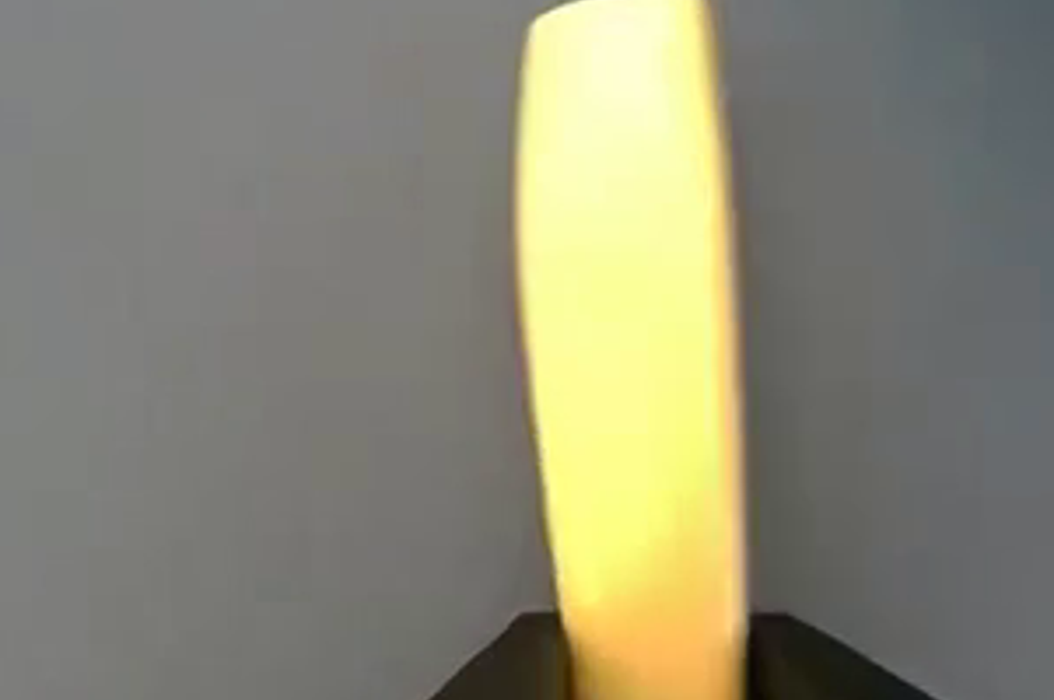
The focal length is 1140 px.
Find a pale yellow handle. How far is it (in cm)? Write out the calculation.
Pixel: (625, 155)
Opposite edges: (550, 540), (738, 530)
Size in the image = sqrt((738 - 550)^2 + (540 - 530)^2) = 188 px
Real size: about 1.7 cm
Distance from the camera = focal length * real size / size in the image = 1140 * 1.7 / 188 = 10.3 cm
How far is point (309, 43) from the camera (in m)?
0.142
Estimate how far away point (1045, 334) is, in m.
0.130
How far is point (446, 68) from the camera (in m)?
0.140
